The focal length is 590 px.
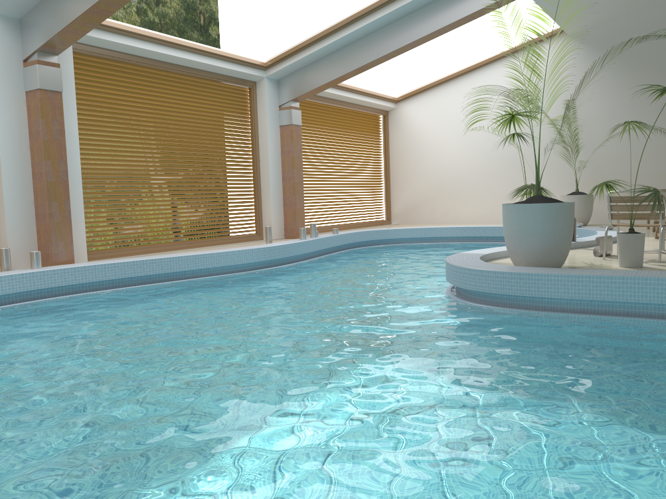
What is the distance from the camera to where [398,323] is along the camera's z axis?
186 inches

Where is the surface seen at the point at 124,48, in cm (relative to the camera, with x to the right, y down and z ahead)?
(-302, -291, 853)

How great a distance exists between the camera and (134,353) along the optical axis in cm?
406

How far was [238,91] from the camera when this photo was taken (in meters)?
11.1

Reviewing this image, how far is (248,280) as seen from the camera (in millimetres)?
7611

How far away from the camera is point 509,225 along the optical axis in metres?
5.57

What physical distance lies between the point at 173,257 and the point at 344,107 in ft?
24.6

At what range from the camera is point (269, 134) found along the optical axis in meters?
11.1

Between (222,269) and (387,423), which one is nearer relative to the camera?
(387,423)

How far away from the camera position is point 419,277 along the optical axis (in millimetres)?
7288

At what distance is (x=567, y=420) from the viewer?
2.61 meters

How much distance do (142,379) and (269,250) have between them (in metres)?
5.41

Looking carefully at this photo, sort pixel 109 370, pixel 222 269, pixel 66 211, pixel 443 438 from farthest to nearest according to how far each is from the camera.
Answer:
pixel 222 269
pixel 66 211
pixel 109 370
pixel 443 438

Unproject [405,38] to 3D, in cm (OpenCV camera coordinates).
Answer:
(120, -352, 980)

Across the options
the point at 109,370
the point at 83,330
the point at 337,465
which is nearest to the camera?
the point at 337,465

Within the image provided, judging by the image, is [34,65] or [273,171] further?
[273,171]

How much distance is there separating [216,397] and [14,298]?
438cm

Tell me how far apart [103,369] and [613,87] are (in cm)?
1237

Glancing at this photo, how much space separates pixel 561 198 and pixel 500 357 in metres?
9.65

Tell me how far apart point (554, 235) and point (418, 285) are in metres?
1.77

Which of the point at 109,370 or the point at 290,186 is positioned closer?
the point at 109,370

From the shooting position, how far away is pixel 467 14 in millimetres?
9199

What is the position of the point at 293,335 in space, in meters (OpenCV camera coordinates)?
(-0.29, 0.65, 4.43)
